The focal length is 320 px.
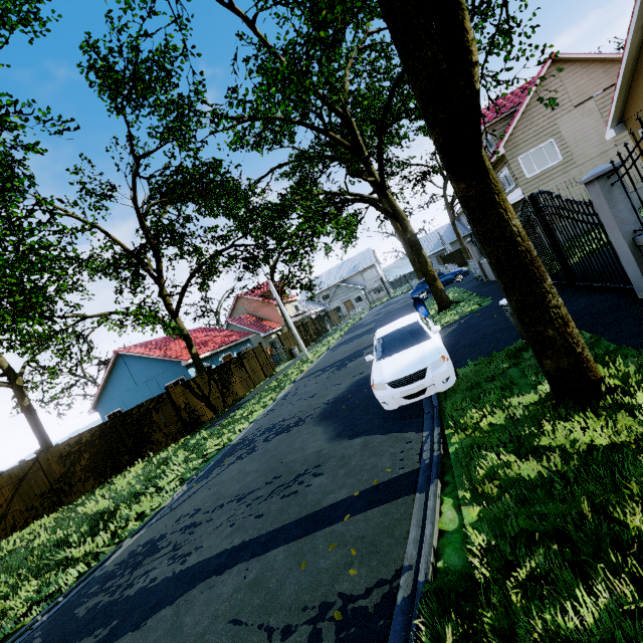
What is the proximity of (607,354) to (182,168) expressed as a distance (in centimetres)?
1630

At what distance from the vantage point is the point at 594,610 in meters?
1.94

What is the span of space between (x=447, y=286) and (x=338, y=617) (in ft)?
79.8

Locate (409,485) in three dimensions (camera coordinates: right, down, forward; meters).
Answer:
(1.16, 2.16, 4.23)

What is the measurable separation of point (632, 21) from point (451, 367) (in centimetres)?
1017

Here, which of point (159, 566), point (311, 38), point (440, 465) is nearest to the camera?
point (440, 465)

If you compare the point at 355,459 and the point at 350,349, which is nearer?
the point at 355,459

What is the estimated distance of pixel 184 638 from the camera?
3.53 meters

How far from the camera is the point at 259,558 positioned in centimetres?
424

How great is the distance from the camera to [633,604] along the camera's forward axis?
6.31ft

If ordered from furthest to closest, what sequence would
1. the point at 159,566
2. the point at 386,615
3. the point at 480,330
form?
1. the point at 480,330
2. the point at 159,566
3. the point at 386,615

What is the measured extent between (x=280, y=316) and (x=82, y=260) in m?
23.5

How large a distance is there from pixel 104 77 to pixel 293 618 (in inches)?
579

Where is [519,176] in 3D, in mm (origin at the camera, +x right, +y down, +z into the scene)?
(12093, -8848, 19594)

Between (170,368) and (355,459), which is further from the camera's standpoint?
(170,368)

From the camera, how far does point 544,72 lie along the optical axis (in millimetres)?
18312

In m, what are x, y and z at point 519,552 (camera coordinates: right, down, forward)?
(1.66, 1.93, 2.69)

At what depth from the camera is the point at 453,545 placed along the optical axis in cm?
309

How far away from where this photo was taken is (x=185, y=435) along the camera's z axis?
53.2 ft

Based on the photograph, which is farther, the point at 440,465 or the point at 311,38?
the point at 311,38

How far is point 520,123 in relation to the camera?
1917cm

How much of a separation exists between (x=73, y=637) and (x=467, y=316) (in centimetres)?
1215

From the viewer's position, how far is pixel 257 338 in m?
36.3
